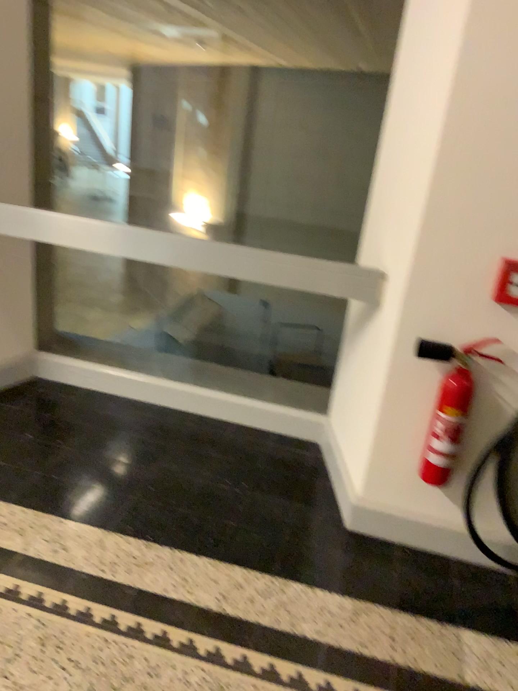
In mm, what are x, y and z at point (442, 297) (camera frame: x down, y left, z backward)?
(-151, -591, -1856)

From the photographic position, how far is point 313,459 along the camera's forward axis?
102 inches

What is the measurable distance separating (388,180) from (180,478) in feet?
4.63

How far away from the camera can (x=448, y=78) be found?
1639 mm

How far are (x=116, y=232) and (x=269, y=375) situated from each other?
116 cm

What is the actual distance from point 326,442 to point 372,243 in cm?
95

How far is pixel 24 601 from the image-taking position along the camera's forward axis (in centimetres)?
170

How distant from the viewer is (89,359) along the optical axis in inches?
119

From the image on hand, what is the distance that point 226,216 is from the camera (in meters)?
2.55

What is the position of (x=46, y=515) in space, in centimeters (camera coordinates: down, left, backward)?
(62, 77, -205)

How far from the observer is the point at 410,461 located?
2.08 meters

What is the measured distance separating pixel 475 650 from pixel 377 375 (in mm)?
894

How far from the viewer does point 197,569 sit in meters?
1.89

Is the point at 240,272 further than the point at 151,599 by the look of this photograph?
Yes

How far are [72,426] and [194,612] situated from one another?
46.3 inches

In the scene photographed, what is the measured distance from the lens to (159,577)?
1841 mm

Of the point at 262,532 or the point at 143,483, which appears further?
the point at 143,483

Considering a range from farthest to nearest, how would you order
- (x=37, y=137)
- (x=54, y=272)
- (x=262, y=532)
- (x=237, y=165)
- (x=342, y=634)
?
(x=54, y=272)
(x=37, y=137)
(x=237, y=165)
(x=262, y=532)
(x=342, y=634)

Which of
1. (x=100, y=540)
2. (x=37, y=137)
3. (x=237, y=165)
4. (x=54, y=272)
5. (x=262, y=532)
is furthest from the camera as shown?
(x=54, y=272)

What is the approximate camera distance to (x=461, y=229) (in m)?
1.77

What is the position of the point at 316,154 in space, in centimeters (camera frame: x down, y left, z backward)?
(-78, -23, -236)

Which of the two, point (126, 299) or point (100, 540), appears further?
point (126, 299)

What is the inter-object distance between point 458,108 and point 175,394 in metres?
1.82
